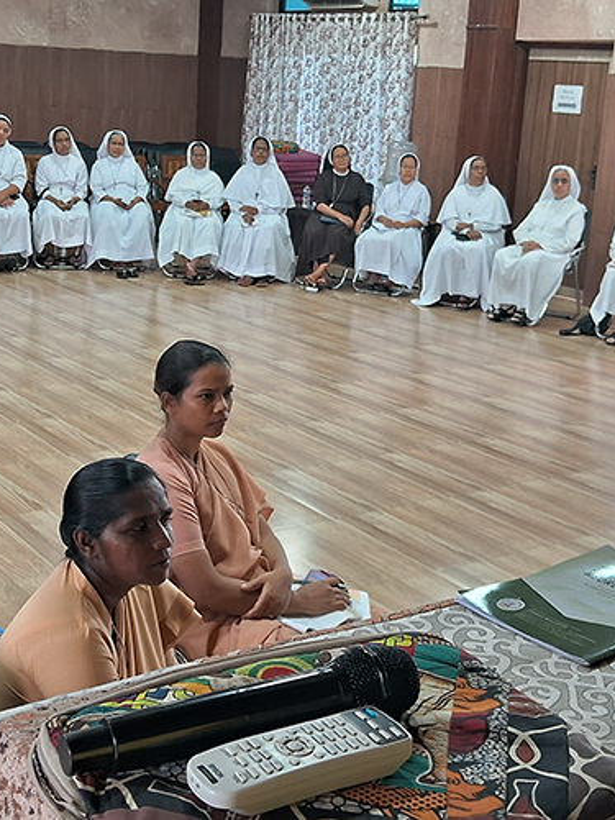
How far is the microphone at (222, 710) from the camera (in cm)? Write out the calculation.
Edge pixels: (59, 749), (420, 676)
Actual size parallel to the image plane ≈ 34.1 cm
Size in pixels = sqrt((420 - 59)^2 + (749 - 676)^2) = 368 px
Focal length ≈ 1270 px
Depth = focal length * actual size / size in pixels = 1270 * 34.1 / 368 = 117.7 cm
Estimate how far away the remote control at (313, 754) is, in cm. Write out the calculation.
Edge pixels: (192, 792), (410, 733)
Actual size parallel to the image plane ≈ 19.9 cm
Size in pixels = sqrt((410 - 192)^2 + (792 - 733)^2) = 226 px
Depth = focal length * actual size / size in pixels = 1270 * 19.9 / 226 = 111.8 cm
